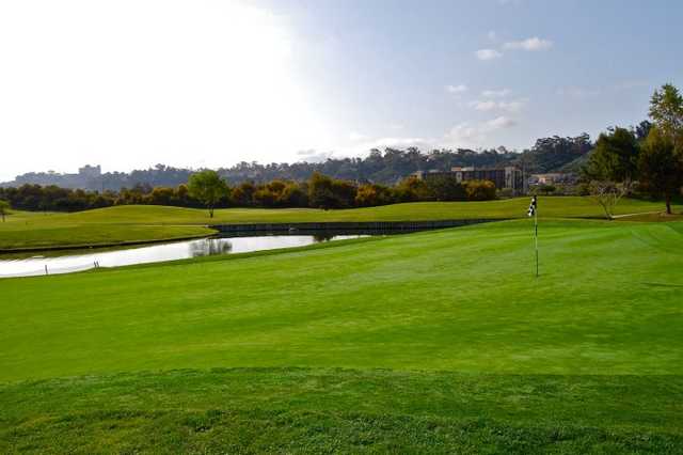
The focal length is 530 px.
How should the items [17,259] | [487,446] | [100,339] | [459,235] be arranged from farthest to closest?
[17,259], [459,235], [100,339], [487,446]

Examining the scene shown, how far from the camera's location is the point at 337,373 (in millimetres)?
6766

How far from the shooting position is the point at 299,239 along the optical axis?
55.1m

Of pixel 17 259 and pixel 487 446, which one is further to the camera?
pixel 17 259

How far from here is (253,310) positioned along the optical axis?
11.7 m

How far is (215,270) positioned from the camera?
18.7 meters

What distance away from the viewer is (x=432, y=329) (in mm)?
9328

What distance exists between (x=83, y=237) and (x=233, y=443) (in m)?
57.0

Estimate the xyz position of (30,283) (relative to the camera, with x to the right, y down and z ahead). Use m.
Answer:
(-10.77, 1.94, 18.38)

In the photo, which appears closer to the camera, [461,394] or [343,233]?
[461,394]

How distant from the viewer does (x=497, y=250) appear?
61.7 feet

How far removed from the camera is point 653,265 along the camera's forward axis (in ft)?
46.0

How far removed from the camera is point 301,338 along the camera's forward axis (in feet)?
29.7

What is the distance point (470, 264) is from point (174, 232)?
53047mm

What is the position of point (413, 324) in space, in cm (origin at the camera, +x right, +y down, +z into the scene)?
(133, 178, 979)

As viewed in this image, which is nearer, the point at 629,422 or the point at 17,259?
the point at 629,422

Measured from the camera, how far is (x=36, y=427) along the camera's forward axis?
5645 mm

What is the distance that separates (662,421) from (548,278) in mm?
8527

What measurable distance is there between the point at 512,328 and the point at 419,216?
6643 cm

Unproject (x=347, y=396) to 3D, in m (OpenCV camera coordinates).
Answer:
(0.07, 1.89, 5.94)

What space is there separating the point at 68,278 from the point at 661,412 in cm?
1892

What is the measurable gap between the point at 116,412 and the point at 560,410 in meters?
4.74

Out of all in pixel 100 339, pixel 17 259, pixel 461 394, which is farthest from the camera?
pixel 17 259
